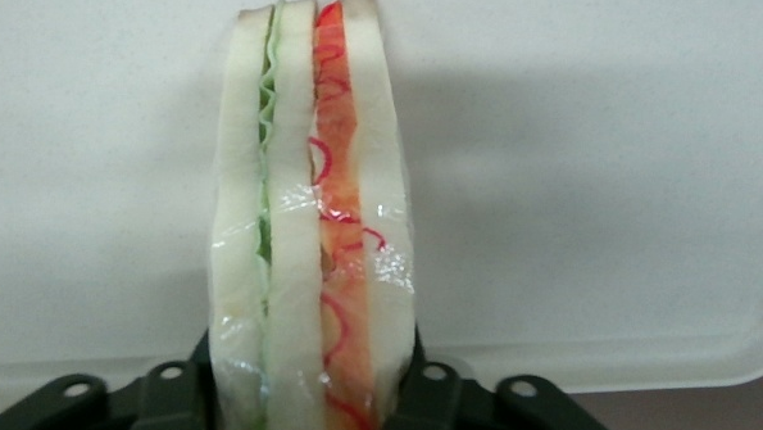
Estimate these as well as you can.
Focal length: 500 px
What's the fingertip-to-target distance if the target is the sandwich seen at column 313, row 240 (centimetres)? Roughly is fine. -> Roughly 6 centimetres.
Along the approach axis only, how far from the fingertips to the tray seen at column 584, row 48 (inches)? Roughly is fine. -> Roughly 1 inch.
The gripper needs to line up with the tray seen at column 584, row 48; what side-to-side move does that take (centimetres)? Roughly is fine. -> Right: 9 centimetres.
